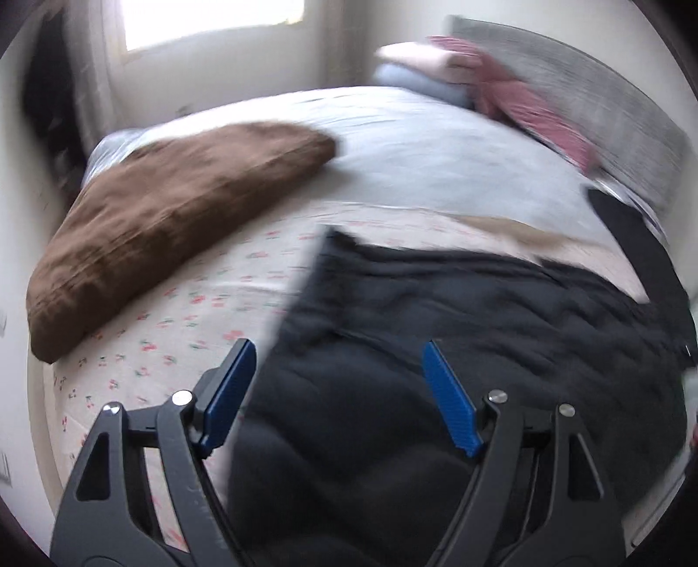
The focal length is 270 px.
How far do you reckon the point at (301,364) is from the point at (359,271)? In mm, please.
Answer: 99 mm
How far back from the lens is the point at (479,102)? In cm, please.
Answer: 98.0 cm
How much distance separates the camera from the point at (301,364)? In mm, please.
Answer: 163 mm
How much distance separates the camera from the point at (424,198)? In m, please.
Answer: 0.375 m
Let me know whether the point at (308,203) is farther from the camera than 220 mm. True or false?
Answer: true
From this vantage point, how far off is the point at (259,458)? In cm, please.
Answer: 11.8 cm
